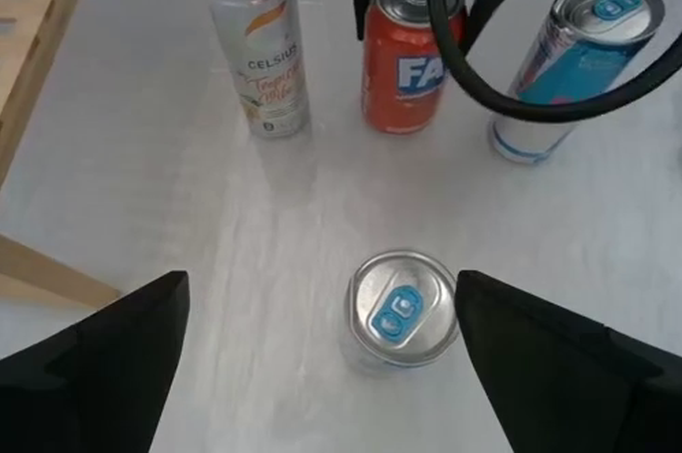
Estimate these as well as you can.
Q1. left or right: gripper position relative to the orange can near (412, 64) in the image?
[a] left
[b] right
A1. [a] left

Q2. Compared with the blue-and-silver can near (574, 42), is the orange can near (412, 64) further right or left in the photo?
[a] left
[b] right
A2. [a] left

